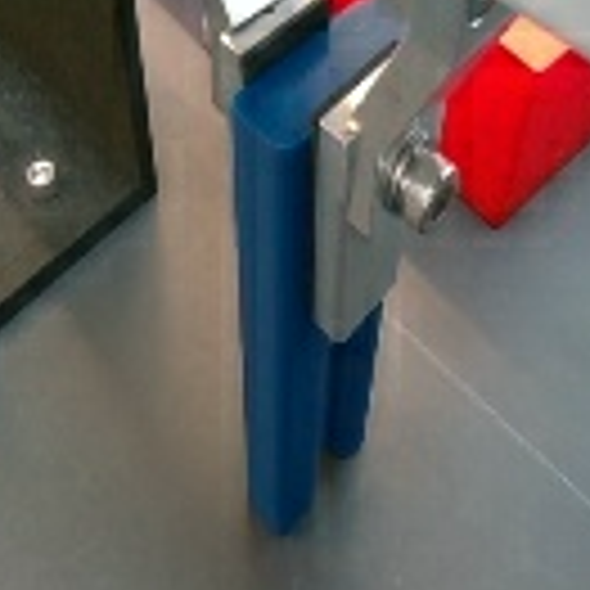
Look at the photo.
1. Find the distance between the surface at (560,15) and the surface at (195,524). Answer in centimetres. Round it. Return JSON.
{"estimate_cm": 15}
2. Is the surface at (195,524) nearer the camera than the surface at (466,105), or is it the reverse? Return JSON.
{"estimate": "surface at (195,524)"}
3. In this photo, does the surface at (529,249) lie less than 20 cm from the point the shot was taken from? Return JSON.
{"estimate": false}
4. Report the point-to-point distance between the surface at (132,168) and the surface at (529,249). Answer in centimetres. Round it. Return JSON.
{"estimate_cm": 14}
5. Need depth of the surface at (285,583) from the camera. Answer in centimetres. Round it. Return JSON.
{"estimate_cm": 18}
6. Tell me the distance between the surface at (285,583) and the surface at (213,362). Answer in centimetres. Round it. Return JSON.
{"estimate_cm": 6}
